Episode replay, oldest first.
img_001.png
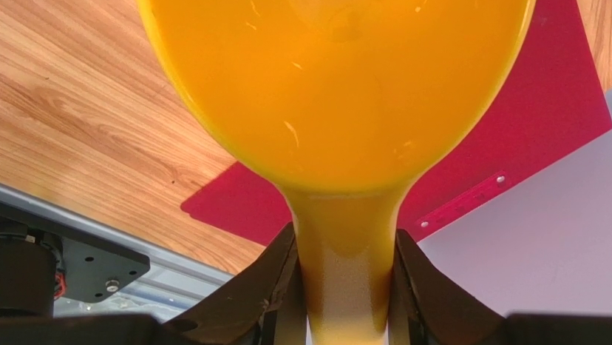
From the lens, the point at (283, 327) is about 8 centimeters away.
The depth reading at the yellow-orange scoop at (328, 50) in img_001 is 8 centimeters.
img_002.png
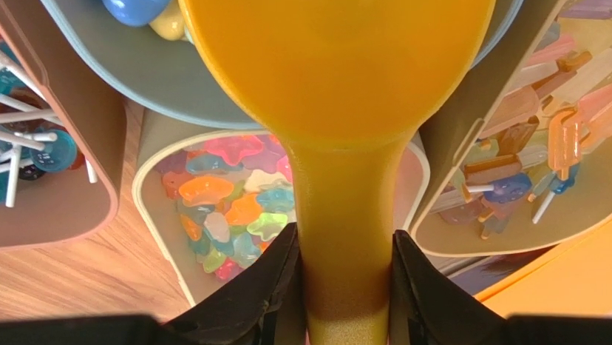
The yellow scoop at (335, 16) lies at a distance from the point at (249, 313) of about 5 centimeters.
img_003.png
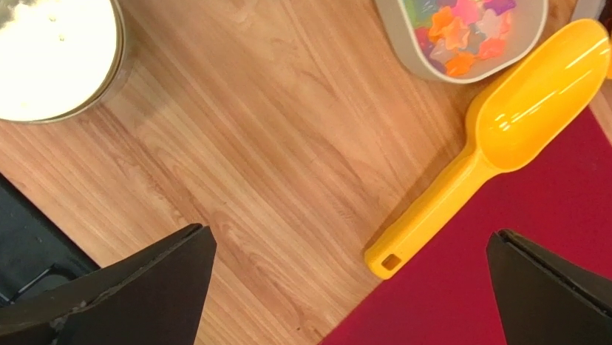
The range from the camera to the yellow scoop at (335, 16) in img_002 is 8 centimeters.
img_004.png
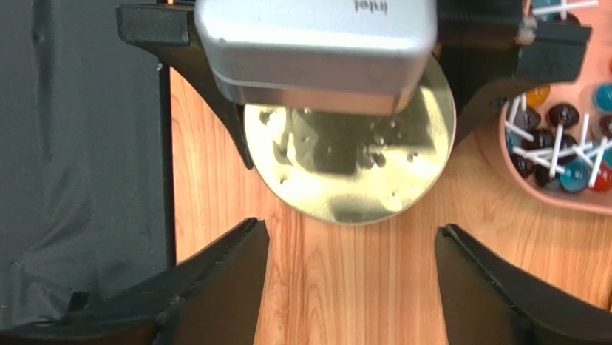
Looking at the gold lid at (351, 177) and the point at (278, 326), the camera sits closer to the gold lid at (351, 177).
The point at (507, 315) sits 8 centimeters from the camera.
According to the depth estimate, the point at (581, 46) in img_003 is 31 centimeters from the camera.
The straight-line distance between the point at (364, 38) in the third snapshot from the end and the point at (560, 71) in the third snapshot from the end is 13 centimeters.
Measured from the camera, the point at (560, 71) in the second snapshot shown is 17 centimeters away.
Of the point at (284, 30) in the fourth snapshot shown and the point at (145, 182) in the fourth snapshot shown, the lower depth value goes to the point at (284, 30) in the fourth snapshot shown.
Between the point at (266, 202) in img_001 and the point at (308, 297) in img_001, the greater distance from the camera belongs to the point at (266, 202) in img_001.
